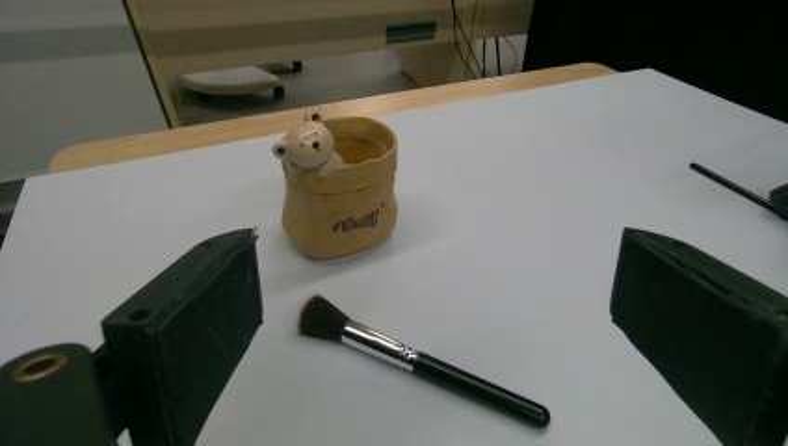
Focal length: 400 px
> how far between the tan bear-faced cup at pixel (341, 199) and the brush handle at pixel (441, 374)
Somewhere around 119 millimetres.
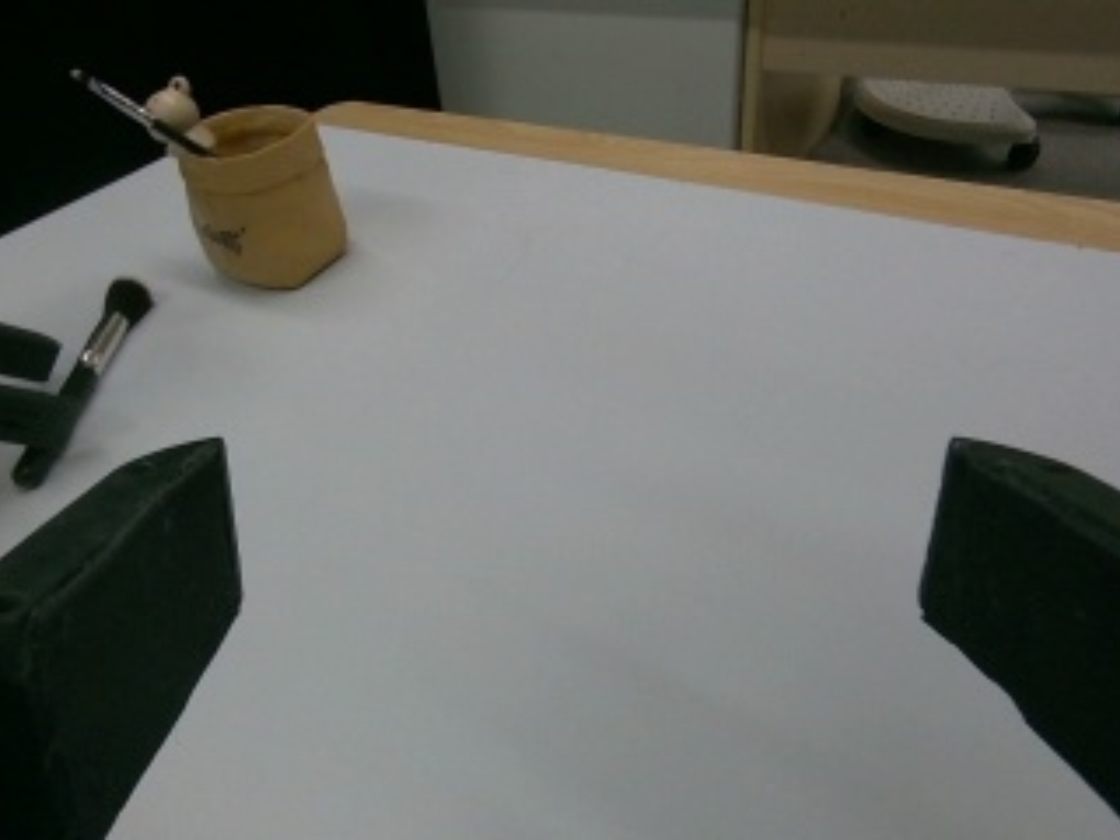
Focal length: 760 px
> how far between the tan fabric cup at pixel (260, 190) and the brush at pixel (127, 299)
Somewhere around 101 millimetres.
